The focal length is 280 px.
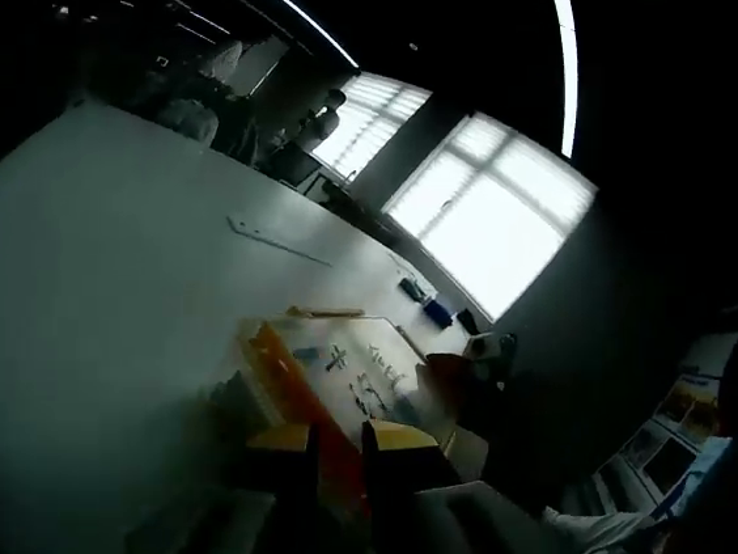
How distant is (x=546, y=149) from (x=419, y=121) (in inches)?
61.77

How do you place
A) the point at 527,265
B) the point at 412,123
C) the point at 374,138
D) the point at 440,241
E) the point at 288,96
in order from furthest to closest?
1. the point at 288,96
2. the point at 374,138
3. the point at 412,123
4. the point at 440,241
5. the point at 527,265

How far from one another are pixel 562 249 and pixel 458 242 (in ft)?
3.376

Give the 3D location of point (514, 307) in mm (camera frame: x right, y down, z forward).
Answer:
(1253, 239, 2134)

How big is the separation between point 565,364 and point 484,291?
3.351 ft

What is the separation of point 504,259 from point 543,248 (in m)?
0.414

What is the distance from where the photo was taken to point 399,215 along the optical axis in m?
2.981

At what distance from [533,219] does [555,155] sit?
0.816 meters

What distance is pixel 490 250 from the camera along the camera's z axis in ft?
8.051

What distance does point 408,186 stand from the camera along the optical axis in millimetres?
2987

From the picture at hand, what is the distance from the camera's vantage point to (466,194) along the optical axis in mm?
2657

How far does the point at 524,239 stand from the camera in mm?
2311

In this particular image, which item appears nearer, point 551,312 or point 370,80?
point 551,312

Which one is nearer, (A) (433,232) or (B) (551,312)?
(B) (551,312)

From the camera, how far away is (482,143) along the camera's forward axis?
2.649 meters

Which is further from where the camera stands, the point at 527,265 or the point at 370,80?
the point at 370,80

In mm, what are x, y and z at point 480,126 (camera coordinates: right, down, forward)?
(1314, -1740, 2682)

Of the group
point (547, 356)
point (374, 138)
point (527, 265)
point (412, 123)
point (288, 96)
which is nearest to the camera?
point (547, 356)

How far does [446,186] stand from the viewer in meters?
2.773

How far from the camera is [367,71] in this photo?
3742 millimetres

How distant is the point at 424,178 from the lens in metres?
2.919

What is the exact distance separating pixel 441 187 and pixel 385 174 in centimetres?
71.3

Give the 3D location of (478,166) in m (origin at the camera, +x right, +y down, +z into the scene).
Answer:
(1.172, -1.171, 2.630)
